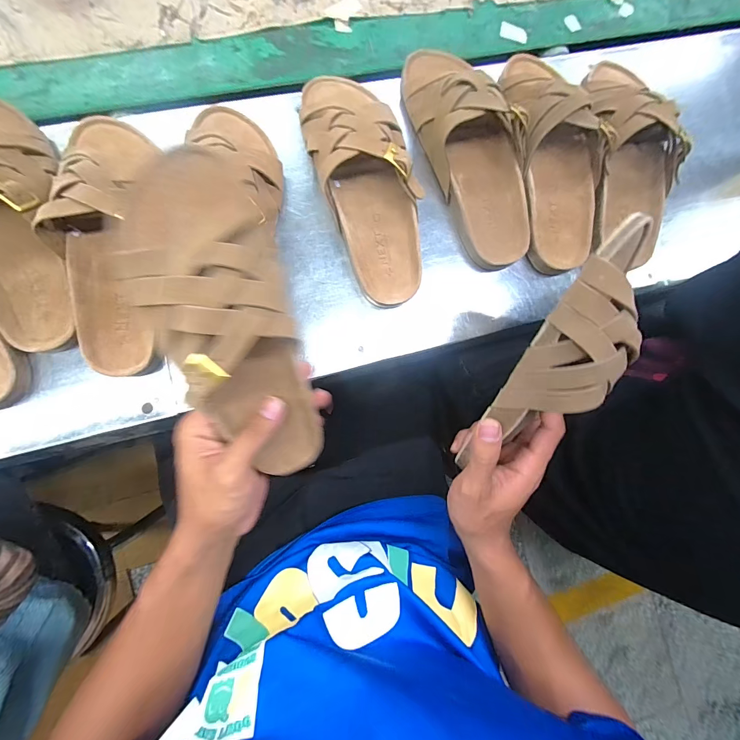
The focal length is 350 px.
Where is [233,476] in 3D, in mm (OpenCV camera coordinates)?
(-99, 77, 252)

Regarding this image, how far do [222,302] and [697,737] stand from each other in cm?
201.8

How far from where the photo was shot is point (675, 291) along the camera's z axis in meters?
0.40

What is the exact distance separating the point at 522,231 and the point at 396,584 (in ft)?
1.21

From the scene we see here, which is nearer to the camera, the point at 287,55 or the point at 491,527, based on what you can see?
the point at 491,527

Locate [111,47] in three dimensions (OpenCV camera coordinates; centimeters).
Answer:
(-26.1, -32.5, 35.0)

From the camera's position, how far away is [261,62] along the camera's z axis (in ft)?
1.21

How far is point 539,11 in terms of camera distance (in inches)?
16.19

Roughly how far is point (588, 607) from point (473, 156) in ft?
3.92

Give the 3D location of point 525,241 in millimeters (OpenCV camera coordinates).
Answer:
(164, -135, 366)

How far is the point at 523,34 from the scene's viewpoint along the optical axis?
40.6 cm

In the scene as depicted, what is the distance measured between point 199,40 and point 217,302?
1.163 feet

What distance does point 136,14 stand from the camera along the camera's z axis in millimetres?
354

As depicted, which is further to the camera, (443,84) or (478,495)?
(443,84)

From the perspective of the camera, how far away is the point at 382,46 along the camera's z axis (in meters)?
0.38

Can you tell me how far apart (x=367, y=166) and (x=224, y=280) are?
23.4cm

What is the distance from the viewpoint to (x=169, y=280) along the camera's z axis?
0.20m

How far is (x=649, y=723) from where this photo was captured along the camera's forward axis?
3.767ft

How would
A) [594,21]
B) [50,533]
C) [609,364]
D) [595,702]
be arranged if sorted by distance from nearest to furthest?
[609,364]
[595,702]
[594,21]
[50,533]

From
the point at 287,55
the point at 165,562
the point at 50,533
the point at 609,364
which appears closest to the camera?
the point at 609,364

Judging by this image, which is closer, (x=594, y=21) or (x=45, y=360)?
(x=45, y=360)

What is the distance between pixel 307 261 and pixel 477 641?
42.3cm

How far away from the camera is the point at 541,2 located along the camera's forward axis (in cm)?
41.5
